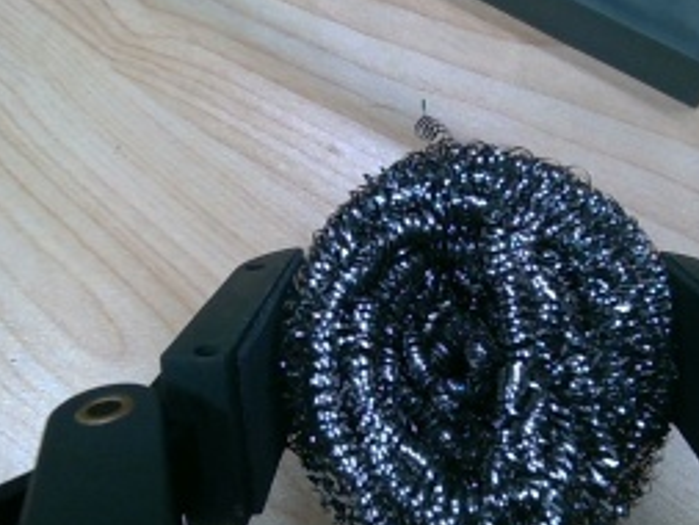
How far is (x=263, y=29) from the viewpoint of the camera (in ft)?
0.503

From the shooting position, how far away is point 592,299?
7.9 cm

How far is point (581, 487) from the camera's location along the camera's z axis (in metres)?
0.073

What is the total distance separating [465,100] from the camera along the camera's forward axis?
0.460 ft

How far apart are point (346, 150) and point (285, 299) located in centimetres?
5.9

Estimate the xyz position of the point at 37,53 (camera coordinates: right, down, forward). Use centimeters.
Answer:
(-7.5, -5.1, 15.8)

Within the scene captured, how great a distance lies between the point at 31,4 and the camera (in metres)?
0.164

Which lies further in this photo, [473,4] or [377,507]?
[473,4]

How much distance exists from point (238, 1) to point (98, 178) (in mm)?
57

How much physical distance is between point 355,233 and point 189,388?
29mm

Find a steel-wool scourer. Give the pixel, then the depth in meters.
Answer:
(482, 357), 0.080 meters

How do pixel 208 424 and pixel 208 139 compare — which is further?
pixel 208 139

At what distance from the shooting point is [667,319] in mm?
79

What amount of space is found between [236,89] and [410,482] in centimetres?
10.6

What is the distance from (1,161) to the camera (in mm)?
147

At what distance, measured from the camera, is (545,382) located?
7.6 cm

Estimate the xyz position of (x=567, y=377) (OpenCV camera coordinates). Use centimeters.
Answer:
(2.9, 1.5, 7.7)
